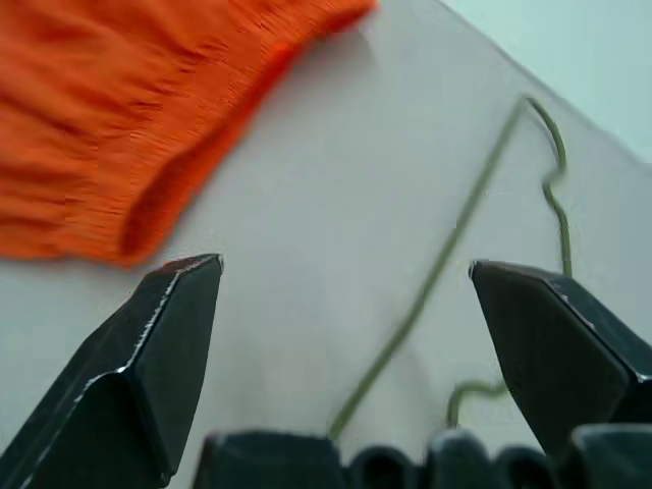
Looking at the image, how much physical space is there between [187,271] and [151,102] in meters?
0.12

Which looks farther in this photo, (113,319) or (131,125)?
(131,125)

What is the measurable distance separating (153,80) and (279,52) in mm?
56

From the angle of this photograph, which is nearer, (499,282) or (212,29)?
(499,282)

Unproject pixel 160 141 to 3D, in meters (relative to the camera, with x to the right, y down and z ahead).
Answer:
(-0.066, -0.042, 0.165)

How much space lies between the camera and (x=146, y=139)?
16.4 centimetres

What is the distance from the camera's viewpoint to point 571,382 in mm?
66

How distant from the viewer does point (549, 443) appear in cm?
7.0

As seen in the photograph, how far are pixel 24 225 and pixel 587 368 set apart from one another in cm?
17.8

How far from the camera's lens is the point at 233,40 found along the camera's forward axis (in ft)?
0.58

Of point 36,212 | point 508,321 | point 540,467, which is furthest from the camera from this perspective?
point 36,212

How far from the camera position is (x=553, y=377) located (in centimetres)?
7.0

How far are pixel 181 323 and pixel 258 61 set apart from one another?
0.464 feet

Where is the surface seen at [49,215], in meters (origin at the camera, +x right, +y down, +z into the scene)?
(-0.103, -0.010, 0.150)

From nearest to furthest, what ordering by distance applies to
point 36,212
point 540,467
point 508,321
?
point 540,467 < point 508,321 < point 36,212

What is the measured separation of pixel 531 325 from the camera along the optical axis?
7.6cm

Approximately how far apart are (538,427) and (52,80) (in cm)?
20.6

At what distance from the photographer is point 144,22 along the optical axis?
0.571ft

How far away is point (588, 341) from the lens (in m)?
0.06

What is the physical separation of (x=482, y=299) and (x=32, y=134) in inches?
6.87

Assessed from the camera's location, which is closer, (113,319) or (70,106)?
(113,319)

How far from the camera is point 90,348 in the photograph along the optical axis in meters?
0.06

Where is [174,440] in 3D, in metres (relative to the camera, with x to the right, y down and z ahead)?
(-0.025, 0.034, 0.068)
